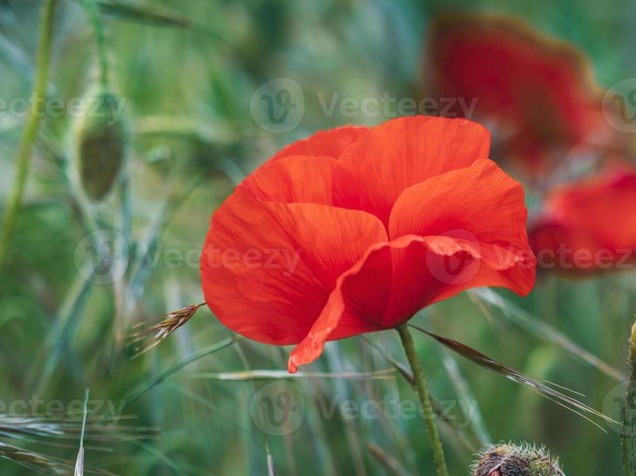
- Please, the length of the red poppy flower at (x=364, y=233)?
A. 5.6 cm
B. 2.9 cm
- A
- Looking at this photo, what's the depth of the green stem at (x=27, y=153)?
A. 24.4 cm
B. 12.1 cm
- A
- How long is the poppy petal at (x=404, y=289) physically?
A. 4.4 cm
B. 3.0 cm
- A
